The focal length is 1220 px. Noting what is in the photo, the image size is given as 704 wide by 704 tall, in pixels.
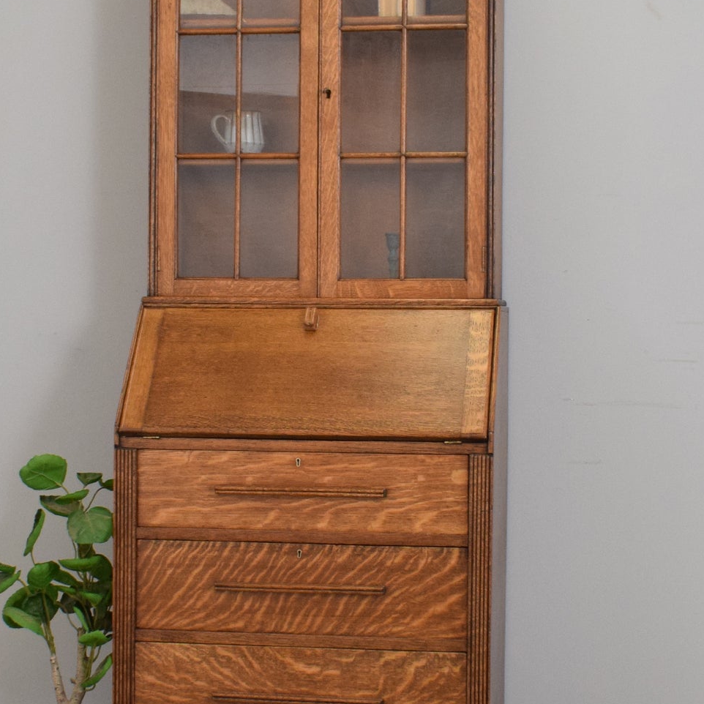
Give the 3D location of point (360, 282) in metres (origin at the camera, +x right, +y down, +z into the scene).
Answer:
(0.02, -0.13, 2.32)

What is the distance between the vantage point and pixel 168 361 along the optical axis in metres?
2.29

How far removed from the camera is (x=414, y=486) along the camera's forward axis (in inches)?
85.4

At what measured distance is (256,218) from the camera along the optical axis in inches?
93.0

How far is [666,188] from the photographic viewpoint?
2496 mm

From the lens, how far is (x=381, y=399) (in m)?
2.22

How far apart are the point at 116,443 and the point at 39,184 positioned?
70 cm

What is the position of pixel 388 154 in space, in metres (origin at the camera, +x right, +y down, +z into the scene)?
(0.07, -0.38, 2.33)

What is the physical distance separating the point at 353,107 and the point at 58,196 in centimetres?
71

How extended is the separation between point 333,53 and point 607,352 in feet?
2.68

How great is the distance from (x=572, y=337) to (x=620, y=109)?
18.7 inches

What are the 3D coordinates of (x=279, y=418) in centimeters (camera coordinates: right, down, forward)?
(-13, 12, 221)

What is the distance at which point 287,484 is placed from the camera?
7.21ft

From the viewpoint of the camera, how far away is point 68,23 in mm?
2626

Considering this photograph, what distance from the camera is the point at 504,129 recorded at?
252 centimetres

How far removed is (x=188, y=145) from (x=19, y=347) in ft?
2.04

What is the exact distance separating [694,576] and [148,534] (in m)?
1.11

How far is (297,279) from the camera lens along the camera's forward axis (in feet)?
7.68
